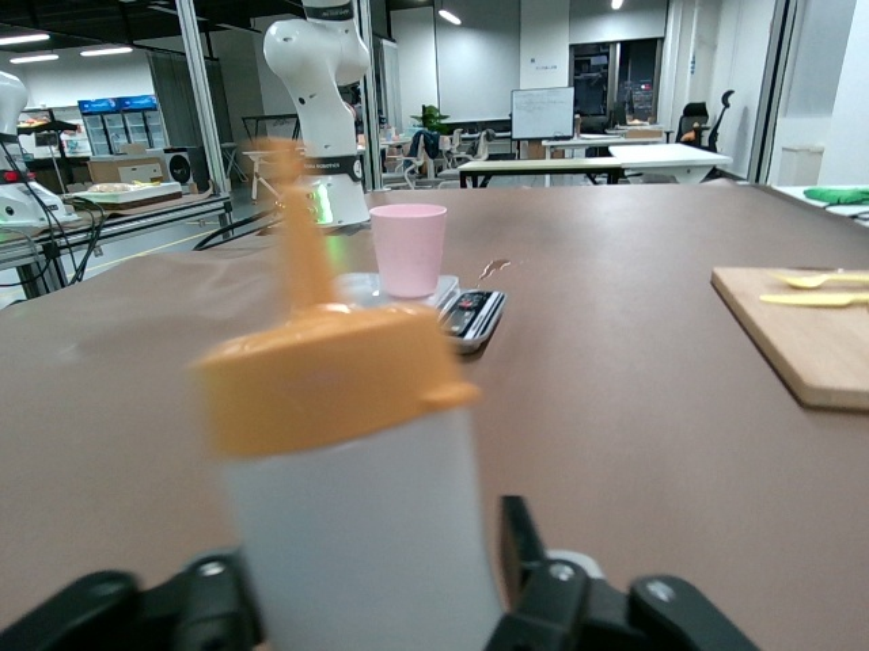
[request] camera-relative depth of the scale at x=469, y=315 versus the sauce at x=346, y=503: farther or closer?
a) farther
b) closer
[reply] a)
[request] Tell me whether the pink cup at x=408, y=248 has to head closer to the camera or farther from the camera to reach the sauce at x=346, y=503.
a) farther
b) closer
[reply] b)
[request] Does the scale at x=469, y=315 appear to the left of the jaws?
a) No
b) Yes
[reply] a)
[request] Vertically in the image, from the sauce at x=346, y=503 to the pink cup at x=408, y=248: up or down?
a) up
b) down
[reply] a)
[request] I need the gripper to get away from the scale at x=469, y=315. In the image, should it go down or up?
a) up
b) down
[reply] b)
